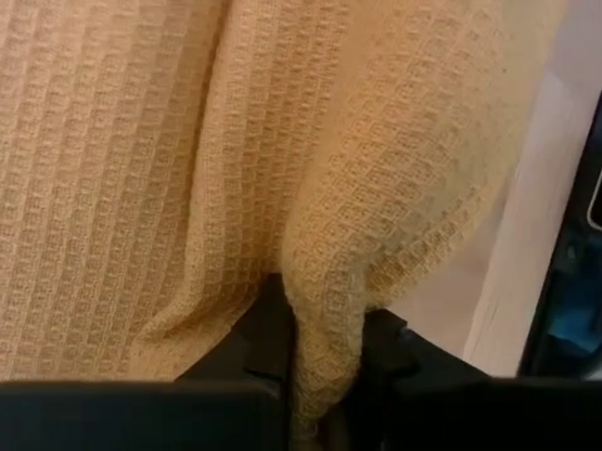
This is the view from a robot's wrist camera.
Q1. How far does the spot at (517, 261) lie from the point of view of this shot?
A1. 6.9 in

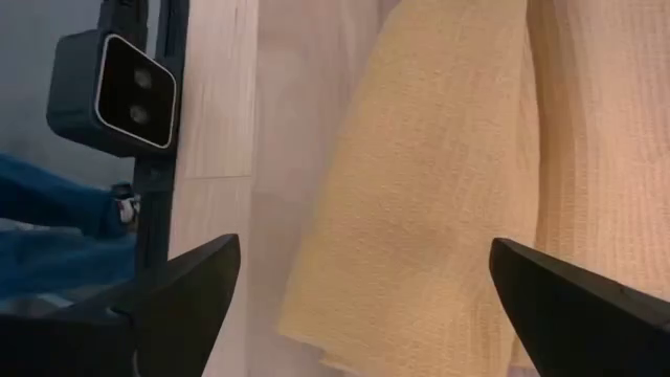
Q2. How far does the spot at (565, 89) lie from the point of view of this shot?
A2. 6.1 in

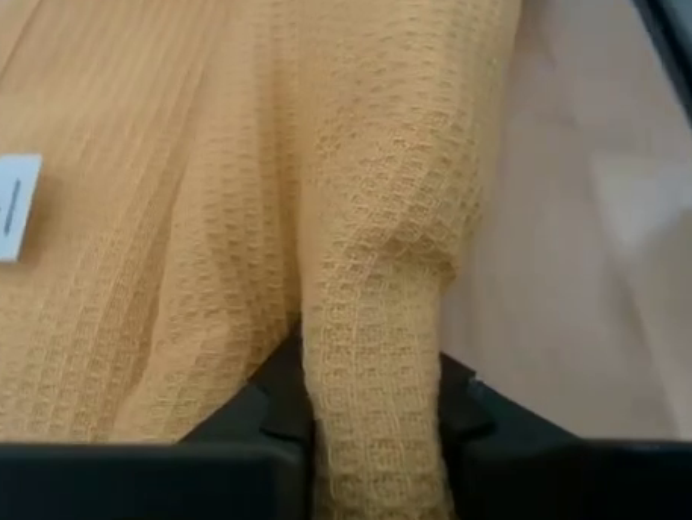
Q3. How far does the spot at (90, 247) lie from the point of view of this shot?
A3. 4.3 in

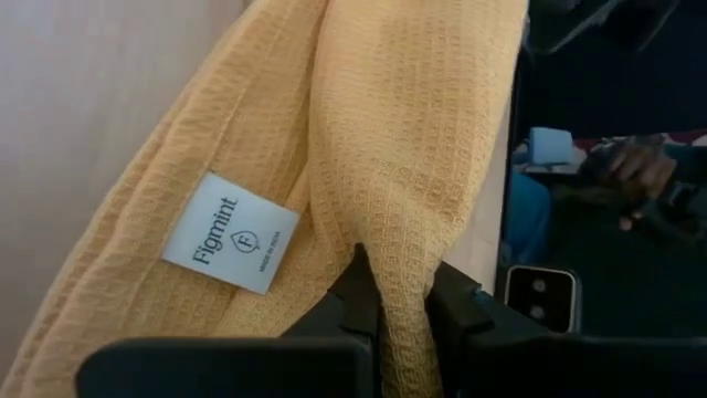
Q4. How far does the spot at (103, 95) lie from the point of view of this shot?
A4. 3.4 in

